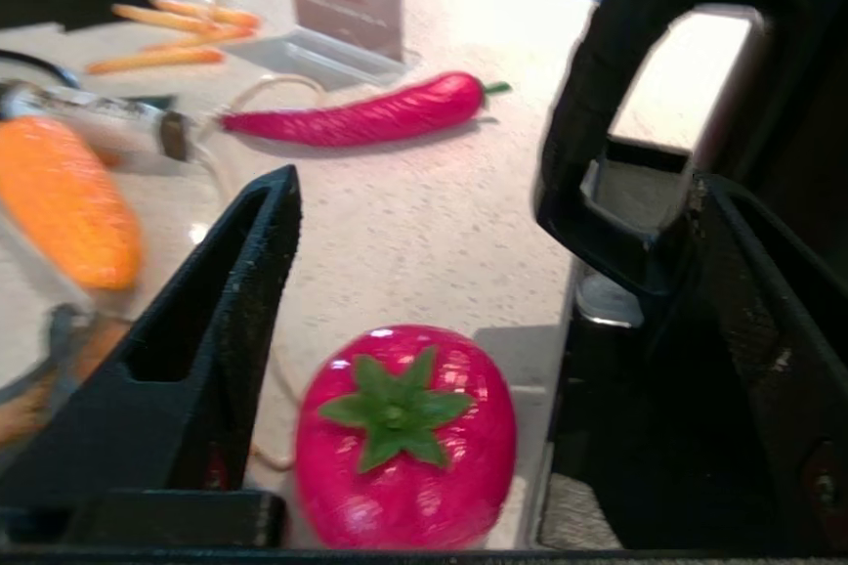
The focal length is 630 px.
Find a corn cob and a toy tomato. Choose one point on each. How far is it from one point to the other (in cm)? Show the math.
Corn cob: pixel (63, 197), depth ≈ 30.9 cm
Toy tomato: pixel (403, 438), depth ≈ 19.0 cm
Difference across the image ≈ 19.2 cm
Depth difference = 30.9 - 19.0 = 11.9 cm
Total distance = √(difference across the image² + depth difference²) = √(19.2² + 11.9²) = 22.6 cm
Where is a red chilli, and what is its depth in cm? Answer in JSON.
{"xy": [364, 117], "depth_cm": 38.2}
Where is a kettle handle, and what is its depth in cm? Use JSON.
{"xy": [599, 107], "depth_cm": 20.8}
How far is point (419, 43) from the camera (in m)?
0.491
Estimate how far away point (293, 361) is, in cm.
28.5
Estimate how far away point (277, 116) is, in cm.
38.6
